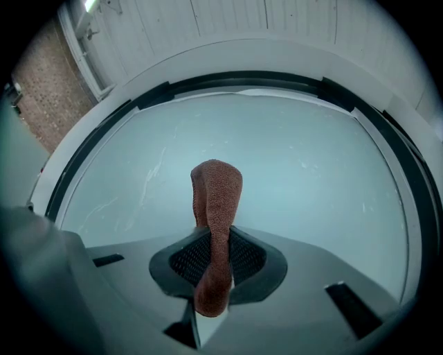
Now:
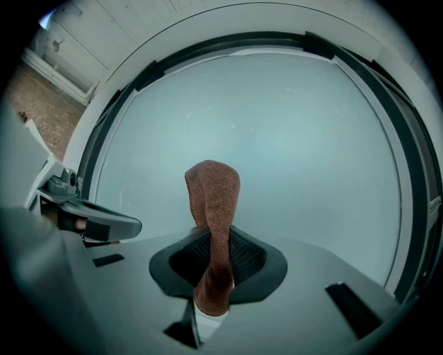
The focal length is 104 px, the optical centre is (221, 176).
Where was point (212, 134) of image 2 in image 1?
[162, 228]
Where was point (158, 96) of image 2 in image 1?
[145, 126]
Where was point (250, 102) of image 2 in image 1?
hidden
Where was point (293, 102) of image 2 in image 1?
[309, 196]
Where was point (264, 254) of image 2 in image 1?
on the gripper
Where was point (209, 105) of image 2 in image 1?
[178, 167]
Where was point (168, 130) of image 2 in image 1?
[126, 184]
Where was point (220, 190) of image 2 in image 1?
moved
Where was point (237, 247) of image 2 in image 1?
on the gripper
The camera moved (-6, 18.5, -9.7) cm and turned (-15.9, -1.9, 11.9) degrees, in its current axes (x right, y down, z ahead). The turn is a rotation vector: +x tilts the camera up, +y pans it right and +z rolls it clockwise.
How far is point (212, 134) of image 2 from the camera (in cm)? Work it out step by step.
Match in image 1: (162, 228)
Lens distortion: too large to triangulate
Depth by eye: about 28.6 cm
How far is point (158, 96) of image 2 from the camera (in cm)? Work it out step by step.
Match in image 1: (145, 126)
Lens distortion: too large to triangulate
Depth by eye: about 46.8 cm
